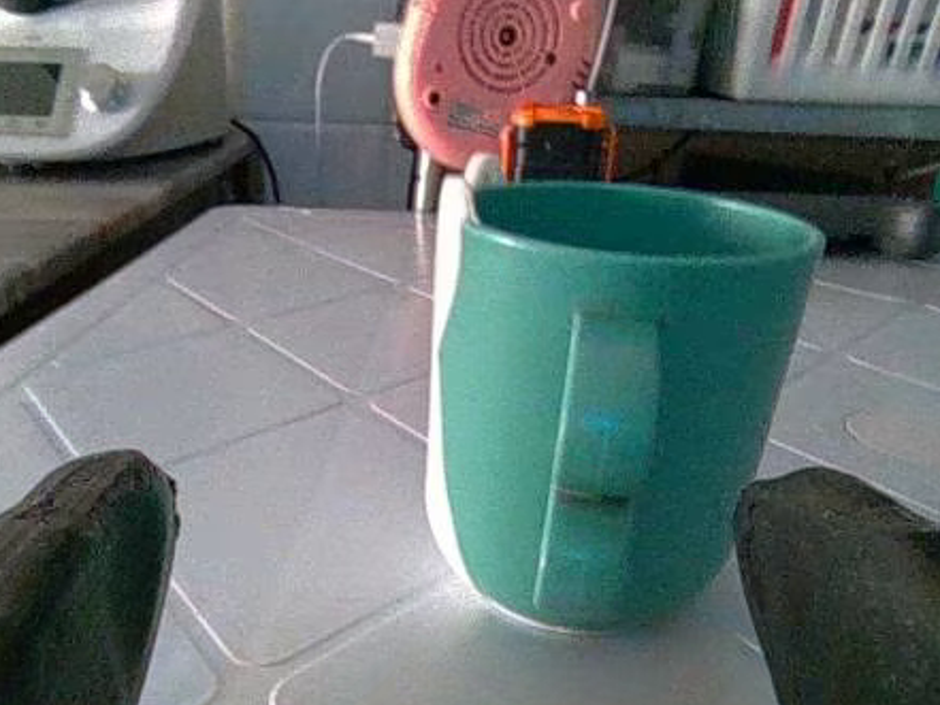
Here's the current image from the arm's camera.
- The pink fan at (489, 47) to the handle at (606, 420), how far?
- roughly 505 millimetres
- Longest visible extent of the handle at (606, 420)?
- roughly 56 millimetres
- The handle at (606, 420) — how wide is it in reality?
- roughly 16 millimetres
